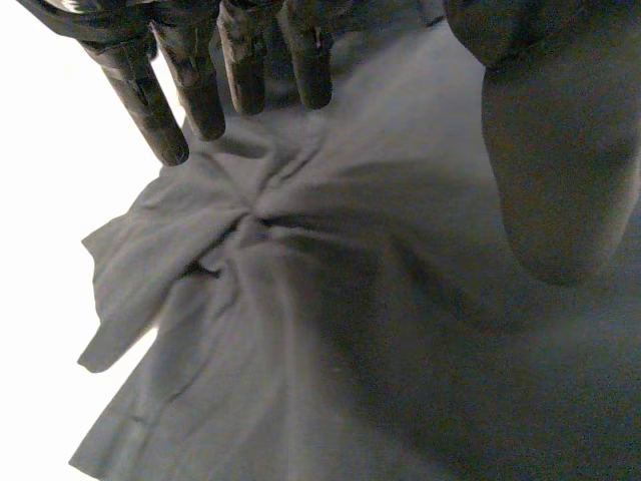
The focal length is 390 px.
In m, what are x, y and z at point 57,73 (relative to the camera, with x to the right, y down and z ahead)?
(-0.434, -0.280, 0.641)

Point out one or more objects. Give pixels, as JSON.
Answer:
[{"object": "cloth", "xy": [332, 332]}]

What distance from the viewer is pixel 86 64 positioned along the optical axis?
2.196ft

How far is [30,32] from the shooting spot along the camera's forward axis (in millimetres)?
613

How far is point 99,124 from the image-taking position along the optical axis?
2.262 feet

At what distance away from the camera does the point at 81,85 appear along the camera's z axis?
665 millimetres

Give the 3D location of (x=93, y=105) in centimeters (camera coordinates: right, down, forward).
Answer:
(-39.8, -24.1, 68.1)

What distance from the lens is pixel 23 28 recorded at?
0.607 m

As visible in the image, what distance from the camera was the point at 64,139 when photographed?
65.7 cm

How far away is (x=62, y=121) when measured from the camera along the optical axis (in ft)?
2.142

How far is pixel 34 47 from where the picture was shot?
618mm
